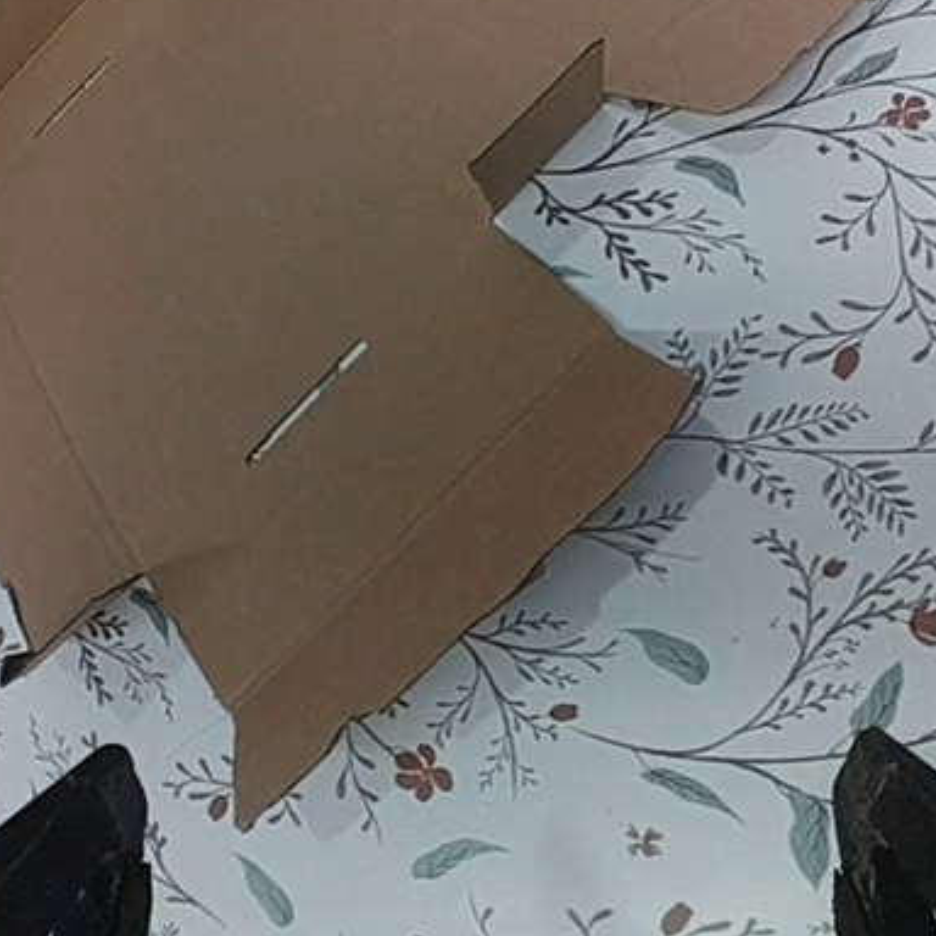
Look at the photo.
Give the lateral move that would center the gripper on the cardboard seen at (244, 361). 0.087 m left
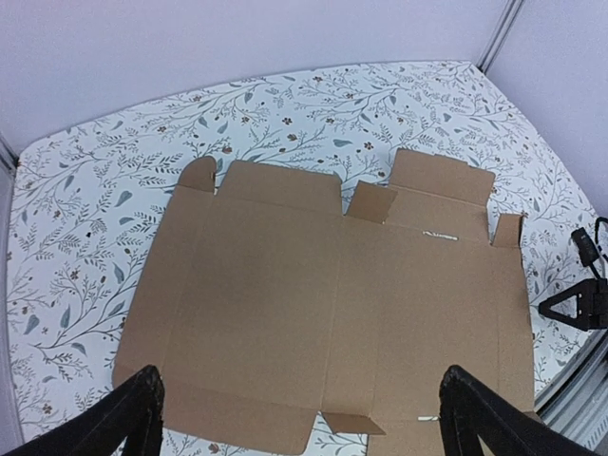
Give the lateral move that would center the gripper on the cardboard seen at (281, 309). 0.024 m left
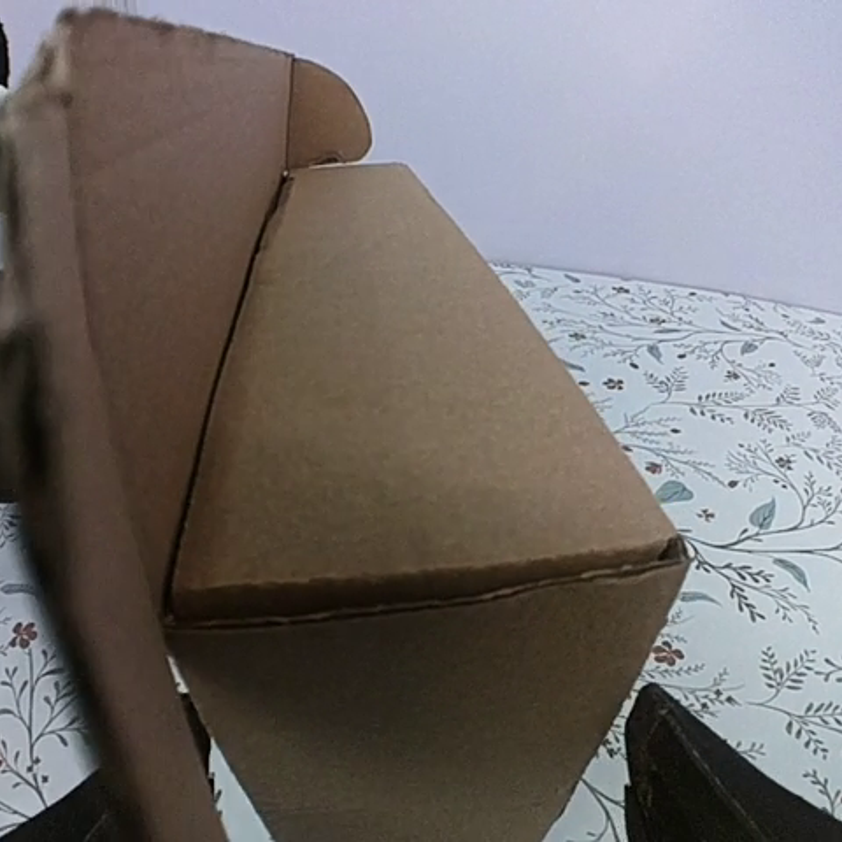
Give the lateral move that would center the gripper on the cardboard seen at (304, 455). 0.015 m left
